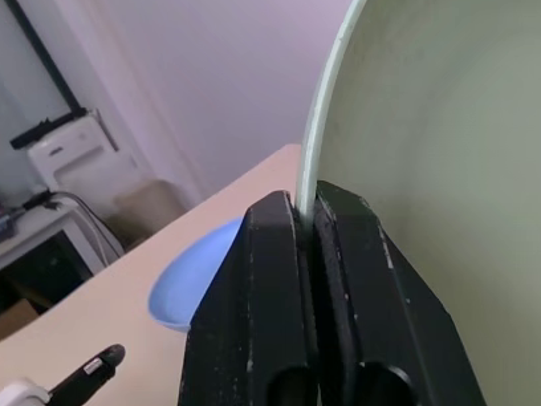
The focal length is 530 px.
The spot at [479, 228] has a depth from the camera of 13.0 cm.
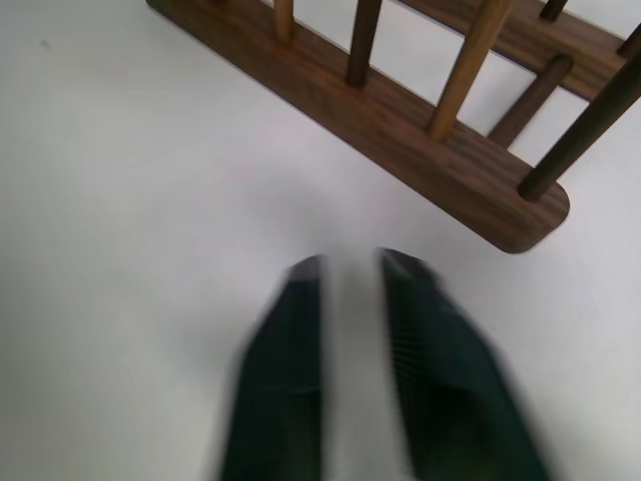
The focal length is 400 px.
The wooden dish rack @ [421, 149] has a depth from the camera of 14.1 cm.
